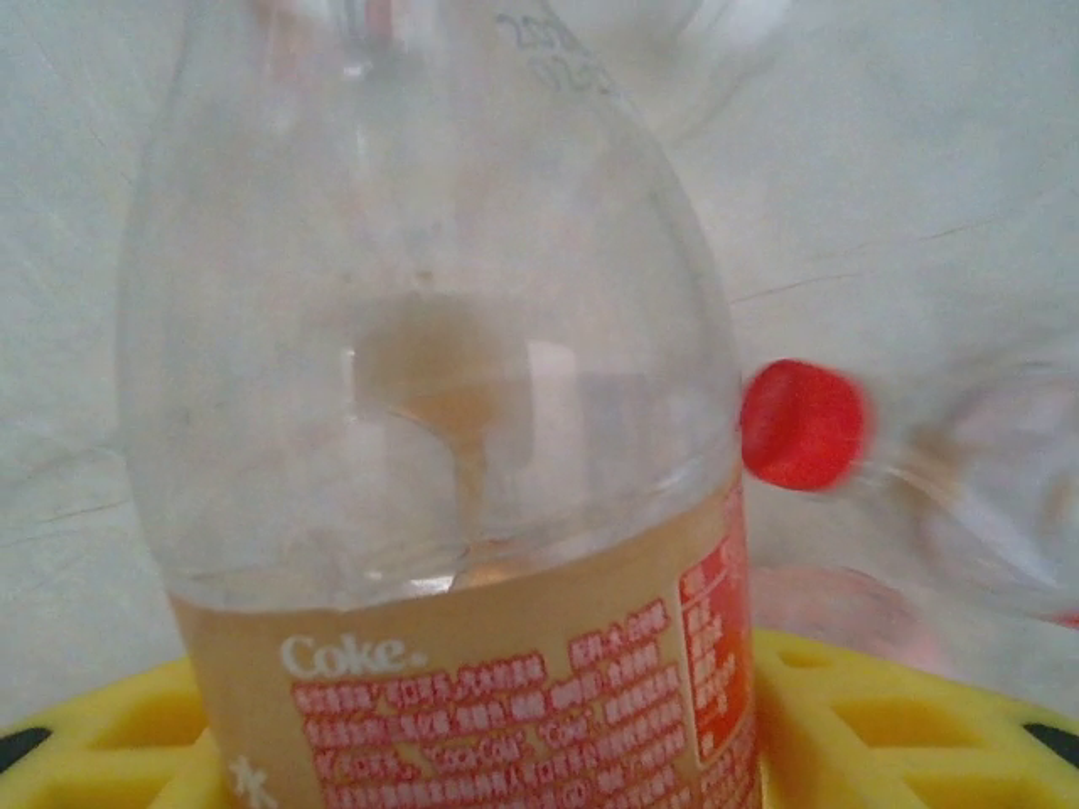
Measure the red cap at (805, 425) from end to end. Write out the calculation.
Real size: about 2.7 cm
Edge pixels: (790, 487), (820, 368)
Size in the image = sqrt((820 - 790)^2 + (487 - 368)^2) = 123 px
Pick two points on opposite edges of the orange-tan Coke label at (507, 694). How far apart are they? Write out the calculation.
Real size: about 4.9 cm
Edge pixels: (222, 752), (750, 646)
Size in the image = sqrt((750 - 222)^2 + (752 - 646)^2) = 539 px
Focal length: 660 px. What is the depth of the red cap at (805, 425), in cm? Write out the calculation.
Distance = focal length * real size / size in the image = 660 * 2.7 / 123 = 14.5 cm
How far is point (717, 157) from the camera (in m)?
0.181
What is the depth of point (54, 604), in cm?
15.6
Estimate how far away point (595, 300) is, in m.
0.177
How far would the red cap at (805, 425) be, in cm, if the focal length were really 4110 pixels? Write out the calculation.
Distance = focal length * real size / size in the image = 4110 * 2.7 / 123 = 90.2 cm
